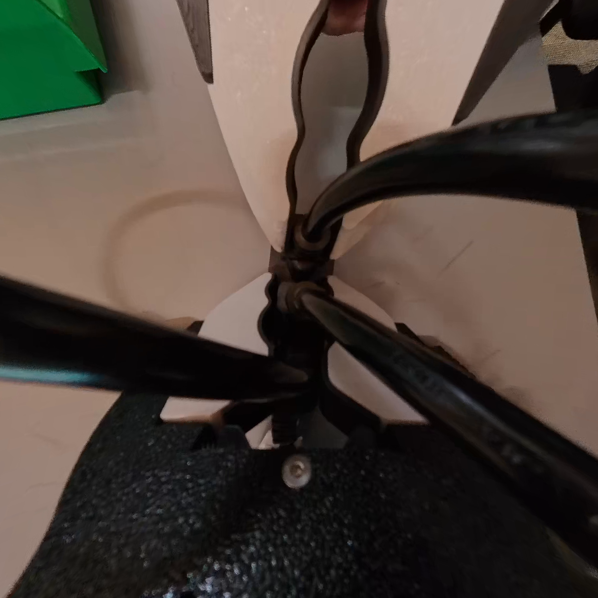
(1) Is point <43, 201> at a shallower depth than point <414, 134>? (yes/no)
Solution: No
(2) What distance separates point <351, 229> from the camera, in inches? Round it.
Solution: 4
(3) How far is point <213, 300> from where the picture was taken, in inches? Round it.
Solution: 7
(4) Point <1, 426> is how far from point <43, 201>, in inches? Round it.
Solution: 6
